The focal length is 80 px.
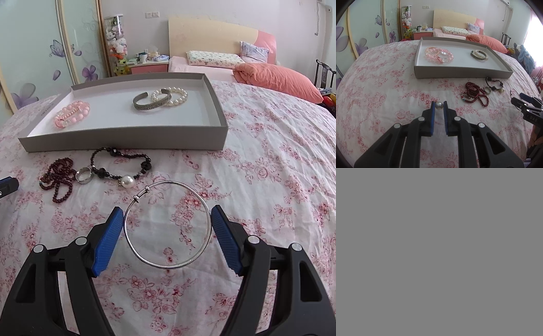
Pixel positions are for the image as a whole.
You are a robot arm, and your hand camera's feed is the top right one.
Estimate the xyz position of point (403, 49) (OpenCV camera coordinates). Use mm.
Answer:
(-137, -132, 264)

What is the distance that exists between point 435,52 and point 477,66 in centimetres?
14.1

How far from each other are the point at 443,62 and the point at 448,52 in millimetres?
51

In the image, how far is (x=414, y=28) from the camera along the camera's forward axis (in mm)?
1618

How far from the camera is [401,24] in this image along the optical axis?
1.408 meters

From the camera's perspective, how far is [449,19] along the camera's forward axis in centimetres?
151.3

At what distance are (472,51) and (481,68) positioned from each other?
0.502 feet

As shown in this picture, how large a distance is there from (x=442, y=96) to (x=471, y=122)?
0.243ft

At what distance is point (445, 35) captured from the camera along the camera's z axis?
1.351 meters

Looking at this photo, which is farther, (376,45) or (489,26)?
(489,26)

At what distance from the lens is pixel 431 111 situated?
9.4 cm

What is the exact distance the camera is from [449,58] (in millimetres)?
218

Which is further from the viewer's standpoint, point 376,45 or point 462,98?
point 376,45

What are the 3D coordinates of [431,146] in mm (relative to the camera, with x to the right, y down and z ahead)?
(-11, 92, 91)

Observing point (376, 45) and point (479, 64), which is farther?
point (376, 45)

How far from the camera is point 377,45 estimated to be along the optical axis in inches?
32.15

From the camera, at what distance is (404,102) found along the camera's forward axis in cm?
13.3
